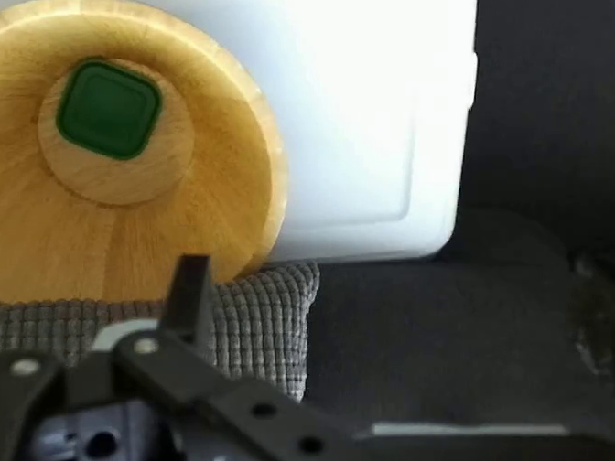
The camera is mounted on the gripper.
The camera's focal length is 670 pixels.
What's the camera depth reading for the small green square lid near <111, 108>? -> About 0.644 m
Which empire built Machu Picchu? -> The Inca Empire built Machu Picchu.
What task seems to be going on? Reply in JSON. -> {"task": "possibly placing a small green item in a wooden bowl or taking it out", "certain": false}
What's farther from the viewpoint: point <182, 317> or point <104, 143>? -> Point <104, 143>
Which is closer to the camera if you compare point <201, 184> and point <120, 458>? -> Point <120, 458>
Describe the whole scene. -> A round wooden bowl holding a small green rounded-square item sits at the upper left, over part of a white plastic object. A grey textured cloth lies below the bowl, and the surroundings are dark. Black gripper parts show along the bottom edge.
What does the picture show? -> A wooden bowl with a small green square item inside, next to a white plastic object and a grey textured cloth, seen from above a robot gripper.
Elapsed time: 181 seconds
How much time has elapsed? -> 181 seconds
